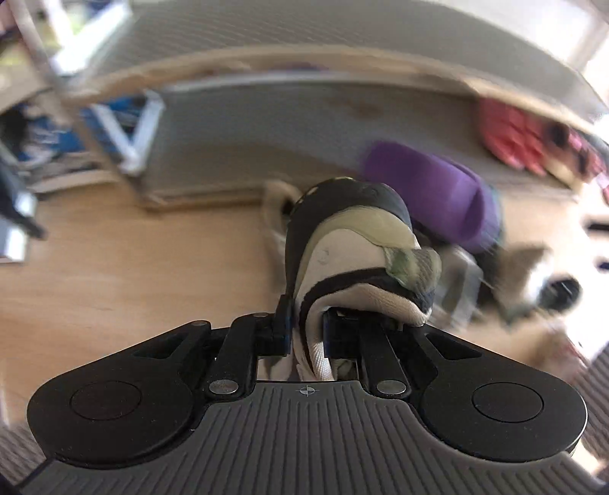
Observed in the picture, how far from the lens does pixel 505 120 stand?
0.524 metres

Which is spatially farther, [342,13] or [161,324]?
[161,324]

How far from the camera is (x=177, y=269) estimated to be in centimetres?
45.2

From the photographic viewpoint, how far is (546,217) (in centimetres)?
54.8

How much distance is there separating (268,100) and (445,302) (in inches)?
19.39

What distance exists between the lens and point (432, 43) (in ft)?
0.786

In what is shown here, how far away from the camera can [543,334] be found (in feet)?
1.436

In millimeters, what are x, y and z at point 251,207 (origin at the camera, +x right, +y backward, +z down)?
(-103, -499, -61)

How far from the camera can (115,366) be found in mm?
61

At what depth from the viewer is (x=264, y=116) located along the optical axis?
51.6 centimetres

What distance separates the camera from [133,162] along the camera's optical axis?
1.486 feet

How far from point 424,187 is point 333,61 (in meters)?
0.232

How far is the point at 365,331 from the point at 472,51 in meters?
0.358

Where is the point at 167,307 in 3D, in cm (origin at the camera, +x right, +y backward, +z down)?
(-23.5, -42.7, 10.7)

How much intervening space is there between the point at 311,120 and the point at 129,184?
348mm

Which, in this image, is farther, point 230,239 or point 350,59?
point 230,239

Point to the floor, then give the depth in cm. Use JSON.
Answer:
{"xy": [114, 267], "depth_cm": 44.5}

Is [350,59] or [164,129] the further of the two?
[164,129]
